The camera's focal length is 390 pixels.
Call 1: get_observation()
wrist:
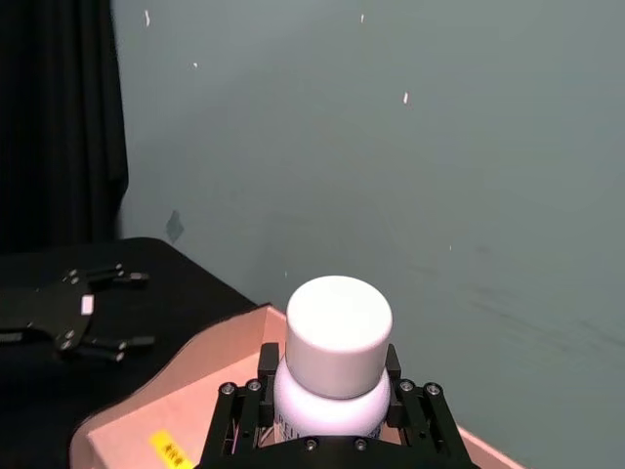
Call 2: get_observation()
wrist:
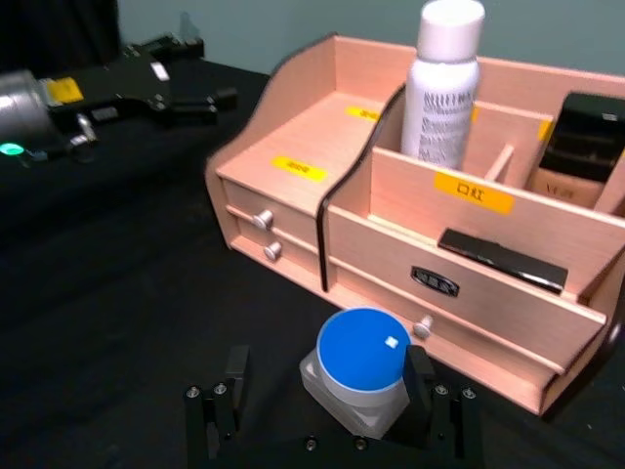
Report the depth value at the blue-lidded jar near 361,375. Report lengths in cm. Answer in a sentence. The depth of the blue-lidded jar near 361,375 is 20.4 cm.
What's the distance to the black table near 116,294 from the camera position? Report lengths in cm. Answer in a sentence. The camera is separated from the black table near 116,294 by 33.0 cm.
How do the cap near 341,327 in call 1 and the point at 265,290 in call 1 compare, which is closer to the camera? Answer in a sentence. Between the cap near 341,327 in call 1 and the point at 265,290 in call 1, the one closer to the camera is the cap near 341,327 in call 1.
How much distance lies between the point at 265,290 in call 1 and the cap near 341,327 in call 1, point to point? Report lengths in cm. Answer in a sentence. The Euclidean distance from the point at 265,290 in call 1 to the cap near 341,327 in call 1 measures 54.8 cm.
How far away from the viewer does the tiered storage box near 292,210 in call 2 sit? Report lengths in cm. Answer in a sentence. The distance between the lens and the tiered storage box near 292,210 in call 2 is 28.0 cm.
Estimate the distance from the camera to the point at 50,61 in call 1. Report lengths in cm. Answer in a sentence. The point at 50,61 in call 1 sits 80.4 cm from the camera.
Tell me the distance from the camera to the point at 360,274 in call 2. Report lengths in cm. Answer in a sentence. Seen from the camera, the point at 360,274 in call 2 lies at a depth of 27.1 cm.
